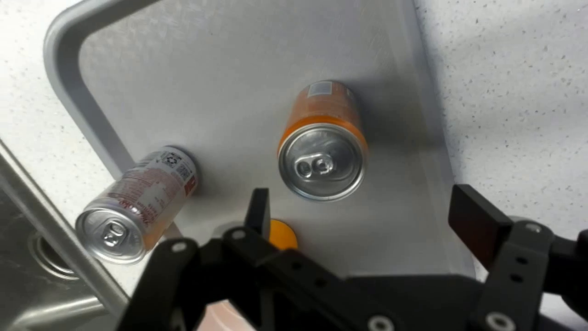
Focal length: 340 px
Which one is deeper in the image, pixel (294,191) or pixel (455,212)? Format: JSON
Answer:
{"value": "pixel (294,191)"}
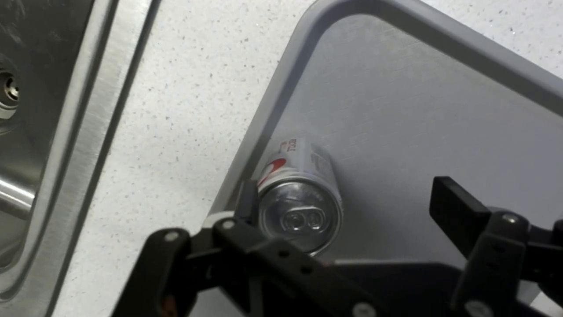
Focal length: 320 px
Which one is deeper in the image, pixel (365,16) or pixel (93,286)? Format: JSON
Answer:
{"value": "pixel (93,286)"}
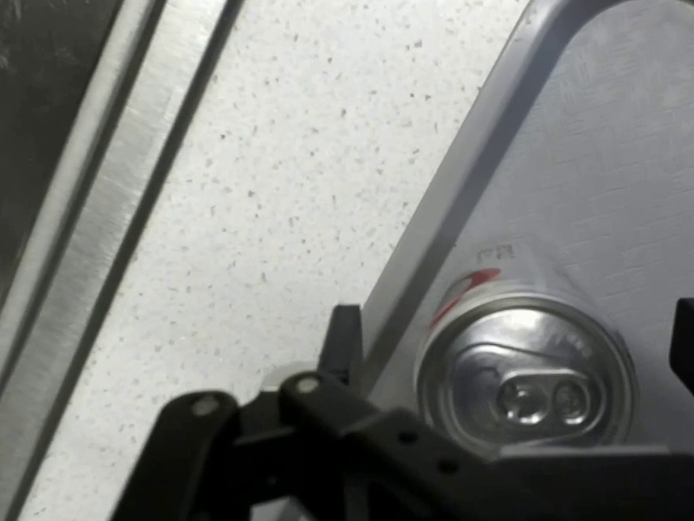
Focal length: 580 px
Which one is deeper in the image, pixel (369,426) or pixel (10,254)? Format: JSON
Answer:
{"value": "pixel (10,254)"}
